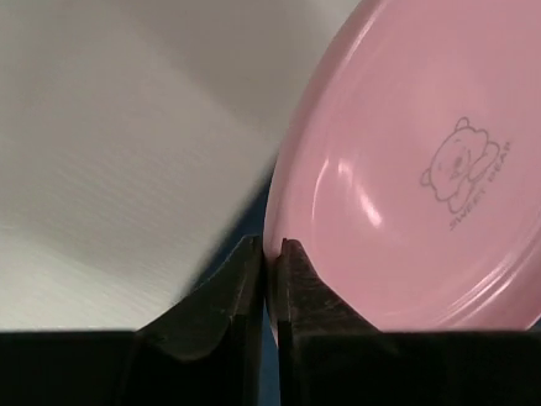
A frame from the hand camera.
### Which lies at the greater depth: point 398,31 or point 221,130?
point 221,130

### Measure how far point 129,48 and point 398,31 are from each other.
16.6 cm

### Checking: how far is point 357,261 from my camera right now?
17.5 cm

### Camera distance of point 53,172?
25.2 cm

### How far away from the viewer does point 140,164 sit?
27.3 cm

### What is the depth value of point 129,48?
25.6 cm

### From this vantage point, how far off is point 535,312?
22.9 cm

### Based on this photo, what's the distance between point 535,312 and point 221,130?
19.7 cm

